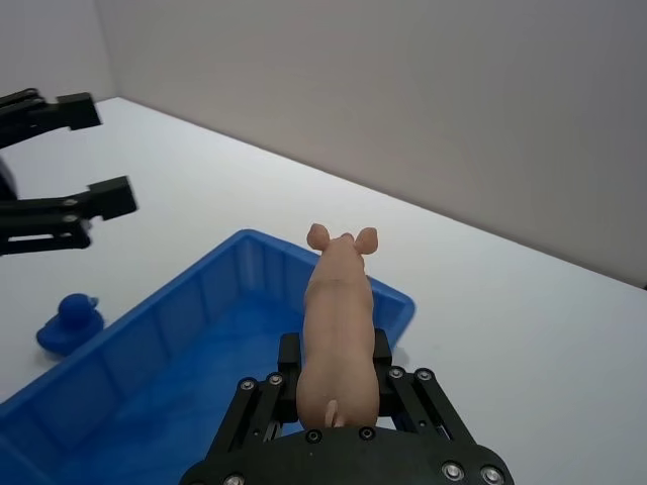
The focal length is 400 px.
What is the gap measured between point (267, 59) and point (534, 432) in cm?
54.5

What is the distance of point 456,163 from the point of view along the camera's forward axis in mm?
502

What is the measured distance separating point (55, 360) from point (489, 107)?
49.6cm

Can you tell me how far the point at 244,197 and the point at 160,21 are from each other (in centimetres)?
34.7

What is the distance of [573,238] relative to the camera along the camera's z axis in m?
0.475

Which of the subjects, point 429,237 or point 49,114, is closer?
point 49,114

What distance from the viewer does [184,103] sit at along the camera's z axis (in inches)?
27.59

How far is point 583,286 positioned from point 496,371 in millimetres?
184

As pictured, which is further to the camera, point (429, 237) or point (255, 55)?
point (255, 55)

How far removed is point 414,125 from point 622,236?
0.889 ft

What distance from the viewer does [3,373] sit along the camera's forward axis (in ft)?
1.031

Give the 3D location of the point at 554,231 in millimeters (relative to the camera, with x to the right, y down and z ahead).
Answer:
(280, -13, 482)

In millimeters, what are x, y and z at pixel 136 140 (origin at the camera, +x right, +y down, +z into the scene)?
(-307, -166, 643)

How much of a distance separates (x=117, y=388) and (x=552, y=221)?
19.09 inches

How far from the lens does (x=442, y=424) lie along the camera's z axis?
0.123 m

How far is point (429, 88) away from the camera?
0.471 m

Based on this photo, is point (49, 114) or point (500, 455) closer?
point (49, 114)

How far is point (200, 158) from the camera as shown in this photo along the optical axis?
613 mm

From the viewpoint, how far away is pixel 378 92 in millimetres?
506

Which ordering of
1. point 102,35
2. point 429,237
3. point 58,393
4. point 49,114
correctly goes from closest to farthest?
point 49,114
point 58,393
point 429,237
point 102,35

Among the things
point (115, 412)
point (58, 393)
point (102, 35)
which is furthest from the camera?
point (102, 35)

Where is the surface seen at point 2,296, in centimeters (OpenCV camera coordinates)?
(-30.7, 5.1, 37.4)

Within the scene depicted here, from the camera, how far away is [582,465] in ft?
0.946
